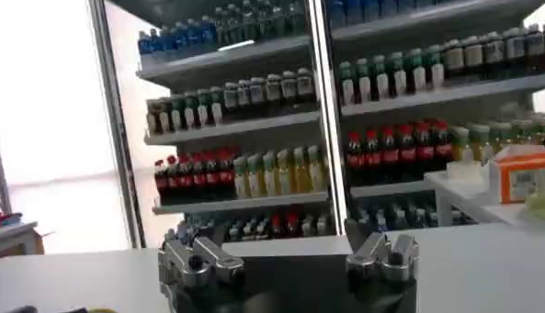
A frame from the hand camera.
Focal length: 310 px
Input: Need to know how much deeper the spot at pixel 298,179 is than the spot at pixel 88,276. Give it in meters.
Output: 0.80 m
Input: Tell me: the spot at pixel 392,18 or the spot at pixel 525,297, which is nearer the camera?
Output: The spot at pixel 525,297
Input: Quick one: depth of the spot at pixel 264,98 (meters)?
Output: 1.44 m
Input: How far back from the lens is the spot at pixel 471,102 (meters)?
Output: 1.48 m
Input: depth of the spot at pixel 434,298
Give it in meters.
Output: 0.36 m
